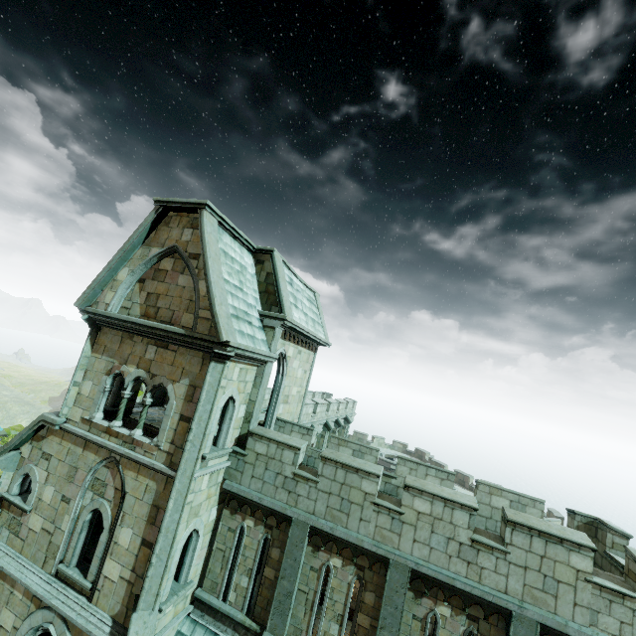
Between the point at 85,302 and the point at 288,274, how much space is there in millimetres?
8043

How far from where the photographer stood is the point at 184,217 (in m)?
11.6

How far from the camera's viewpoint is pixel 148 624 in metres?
8.72

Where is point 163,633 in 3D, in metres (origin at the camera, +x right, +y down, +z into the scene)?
(-4.69, 9.57, 9.65)

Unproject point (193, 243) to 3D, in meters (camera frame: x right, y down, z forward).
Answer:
(-4.37, -2.60, 11.15)

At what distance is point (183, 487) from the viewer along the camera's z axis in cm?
946

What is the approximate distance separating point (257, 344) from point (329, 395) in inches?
953

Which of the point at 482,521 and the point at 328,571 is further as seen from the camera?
the point at 328,571

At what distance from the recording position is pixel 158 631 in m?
9.67

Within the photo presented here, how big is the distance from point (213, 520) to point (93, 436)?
507cm

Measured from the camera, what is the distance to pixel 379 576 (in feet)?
31.5

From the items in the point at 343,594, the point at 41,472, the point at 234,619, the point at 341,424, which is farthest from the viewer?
the point at 341,424

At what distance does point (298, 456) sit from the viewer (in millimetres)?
10969

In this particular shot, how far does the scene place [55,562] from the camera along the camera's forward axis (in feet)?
33.2

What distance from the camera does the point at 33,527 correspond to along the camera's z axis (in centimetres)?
1074

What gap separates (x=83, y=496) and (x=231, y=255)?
9508 mm

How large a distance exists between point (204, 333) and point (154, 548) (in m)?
6.25

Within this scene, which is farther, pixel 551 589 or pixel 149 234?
pixel 149 234

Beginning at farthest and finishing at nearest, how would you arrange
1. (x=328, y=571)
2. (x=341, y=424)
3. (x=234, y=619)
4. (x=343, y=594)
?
(x=341, y=424) → (x=328, y=571) → (x=234, y=619) → (x=343, y=594)

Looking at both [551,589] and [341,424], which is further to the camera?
[341,424]

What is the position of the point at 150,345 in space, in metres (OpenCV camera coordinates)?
(-5.83, 0.95, 11.08)

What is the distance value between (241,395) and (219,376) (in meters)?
2.07

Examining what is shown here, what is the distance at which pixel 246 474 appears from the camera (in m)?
11.3
